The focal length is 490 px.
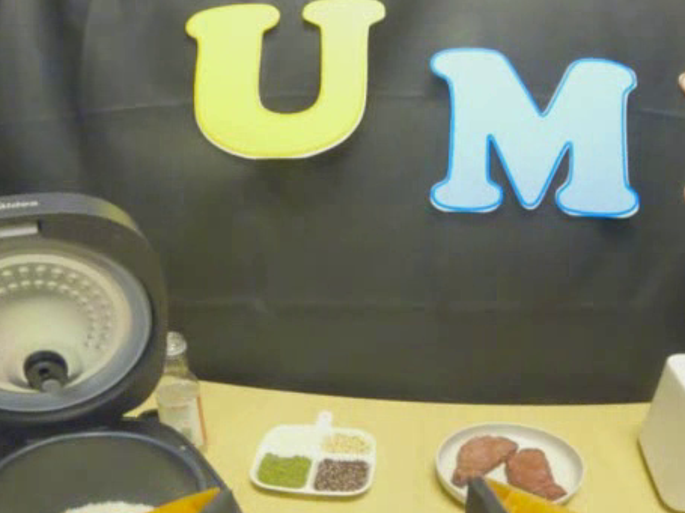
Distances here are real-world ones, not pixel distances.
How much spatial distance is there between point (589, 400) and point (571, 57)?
77.4 centimetres

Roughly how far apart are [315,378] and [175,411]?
33.8 centimetres

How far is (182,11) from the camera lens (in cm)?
79.7

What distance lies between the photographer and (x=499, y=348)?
866 mm

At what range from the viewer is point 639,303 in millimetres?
816

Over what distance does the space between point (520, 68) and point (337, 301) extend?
1.937ft

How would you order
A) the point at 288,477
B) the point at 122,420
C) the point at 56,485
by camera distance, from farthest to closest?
the point at 288,477 > the point at 122,420 > the point at 56,485

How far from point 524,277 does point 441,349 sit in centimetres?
21.9

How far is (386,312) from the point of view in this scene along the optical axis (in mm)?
875

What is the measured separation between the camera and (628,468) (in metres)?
0.583

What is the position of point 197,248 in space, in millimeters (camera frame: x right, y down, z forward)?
(-275, -18, 887)

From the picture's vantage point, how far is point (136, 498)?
1.448 ft

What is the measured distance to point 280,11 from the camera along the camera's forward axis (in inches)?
30.82

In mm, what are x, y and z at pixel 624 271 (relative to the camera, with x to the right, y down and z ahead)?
(537, 27, 807)

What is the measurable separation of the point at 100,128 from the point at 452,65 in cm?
68.9

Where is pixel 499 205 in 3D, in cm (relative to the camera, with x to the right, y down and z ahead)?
(27.5, -10.5, 81.2)

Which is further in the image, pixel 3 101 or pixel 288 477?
pixel 3 101

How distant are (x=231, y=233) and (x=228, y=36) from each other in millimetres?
428

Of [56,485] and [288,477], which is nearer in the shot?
[56,485]

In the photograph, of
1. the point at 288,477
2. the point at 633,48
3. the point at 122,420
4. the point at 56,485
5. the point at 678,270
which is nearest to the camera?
the point at 56,485

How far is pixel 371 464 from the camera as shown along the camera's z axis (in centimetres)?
65.2

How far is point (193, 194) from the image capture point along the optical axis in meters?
0.865
